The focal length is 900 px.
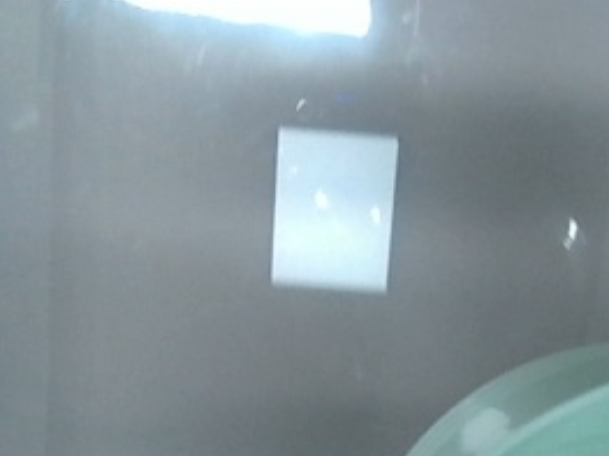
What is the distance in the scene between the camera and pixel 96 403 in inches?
11.43

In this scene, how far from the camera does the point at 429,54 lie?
0.875 feet

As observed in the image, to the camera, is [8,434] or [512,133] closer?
[512,133]

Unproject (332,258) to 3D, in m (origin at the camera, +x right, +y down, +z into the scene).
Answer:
(0.009, 0.010, 0.278)

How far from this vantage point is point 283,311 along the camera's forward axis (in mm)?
281

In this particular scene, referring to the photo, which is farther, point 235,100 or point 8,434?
point 8,434

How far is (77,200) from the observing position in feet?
0.919

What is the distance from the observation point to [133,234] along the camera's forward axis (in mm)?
281

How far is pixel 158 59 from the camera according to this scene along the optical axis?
27.2 cm

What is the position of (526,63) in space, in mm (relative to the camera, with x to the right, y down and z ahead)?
(65, -48, 265)

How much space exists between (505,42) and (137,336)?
0.143m

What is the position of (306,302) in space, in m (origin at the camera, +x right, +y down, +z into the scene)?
(0.001, 0.023, 0.280)

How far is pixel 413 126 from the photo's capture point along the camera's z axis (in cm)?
27.0

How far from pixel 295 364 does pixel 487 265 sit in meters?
0.068

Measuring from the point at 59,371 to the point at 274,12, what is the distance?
0.129 metres

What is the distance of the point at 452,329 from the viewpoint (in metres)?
0.279

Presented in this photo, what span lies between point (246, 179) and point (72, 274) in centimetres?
6.1

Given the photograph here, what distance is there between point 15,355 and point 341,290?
0.104 m

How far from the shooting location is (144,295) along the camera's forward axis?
0.284 m
